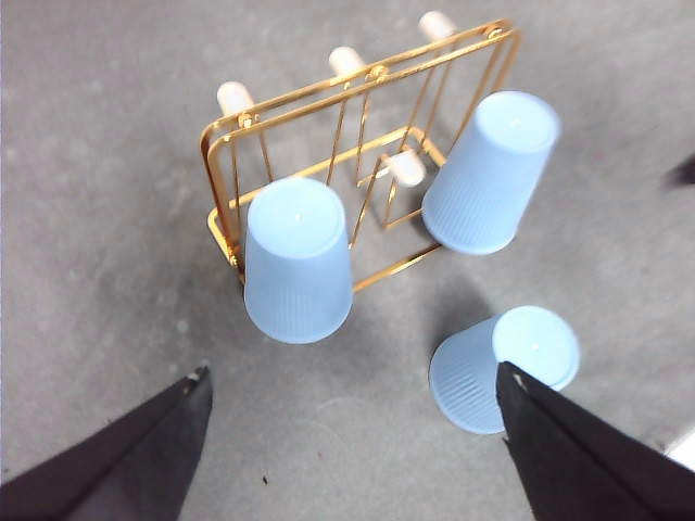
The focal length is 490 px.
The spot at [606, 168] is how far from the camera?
52.1 cm.
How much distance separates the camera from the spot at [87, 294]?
40.2 cm.
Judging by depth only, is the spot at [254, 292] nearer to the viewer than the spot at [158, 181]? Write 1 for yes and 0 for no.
1
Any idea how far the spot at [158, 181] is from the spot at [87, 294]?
11.8 cm.
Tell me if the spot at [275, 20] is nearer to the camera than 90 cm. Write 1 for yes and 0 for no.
1
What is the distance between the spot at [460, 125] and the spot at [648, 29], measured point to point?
31.6 cm.
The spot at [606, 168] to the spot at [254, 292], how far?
40.1 cm.
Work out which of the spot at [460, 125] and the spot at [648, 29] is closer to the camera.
The spot at [460, 125].
